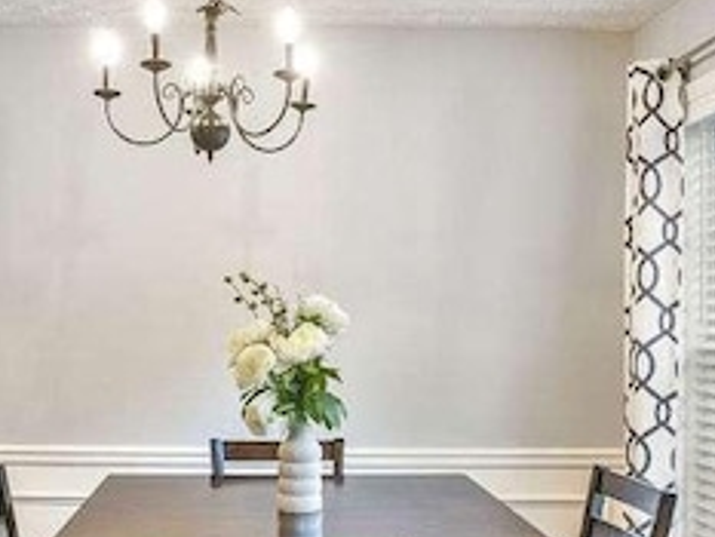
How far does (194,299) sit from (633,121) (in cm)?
162

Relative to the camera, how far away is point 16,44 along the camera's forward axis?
4293 mm

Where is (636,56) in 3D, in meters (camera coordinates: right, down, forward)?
(0.99, -0.75, 4.37)

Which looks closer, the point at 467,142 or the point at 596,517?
the point at 596,517

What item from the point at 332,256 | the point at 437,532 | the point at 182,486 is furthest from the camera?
the point at 332,256

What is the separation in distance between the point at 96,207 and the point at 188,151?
0.39m

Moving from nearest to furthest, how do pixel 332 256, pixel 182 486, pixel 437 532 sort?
pixel 437 532 < pixel 182 486 < pixel 332 256

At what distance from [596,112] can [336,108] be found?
3.08 ft

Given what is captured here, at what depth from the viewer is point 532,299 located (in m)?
4.39

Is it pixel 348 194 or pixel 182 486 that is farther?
pixel 348 194

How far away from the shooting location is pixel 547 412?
4375 millimetres

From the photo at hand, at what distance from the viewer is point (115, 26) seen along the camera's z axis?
4.23 metres

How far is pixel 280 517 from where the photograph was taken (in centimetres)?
289

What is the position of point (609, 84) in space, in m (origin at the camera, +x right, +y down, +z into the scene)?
(0.90, -0.66, 4.43)

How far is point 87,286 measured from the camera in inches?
169

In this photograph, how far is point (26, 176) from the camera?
428cm

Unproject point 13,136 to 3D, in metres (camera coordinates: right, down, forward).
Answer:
(-1.24, -0.47, 4.28)

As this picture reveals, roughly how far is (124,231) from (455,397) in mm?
1333

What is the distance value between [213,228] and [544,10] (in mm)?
1373

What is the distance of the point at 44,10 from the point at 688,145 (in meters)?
2.17

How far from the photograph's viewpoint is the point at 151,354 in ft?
14.1

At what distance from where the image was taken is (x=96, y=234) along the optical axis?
4.30m

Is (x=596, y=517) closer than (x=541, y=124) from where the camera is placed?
Yes
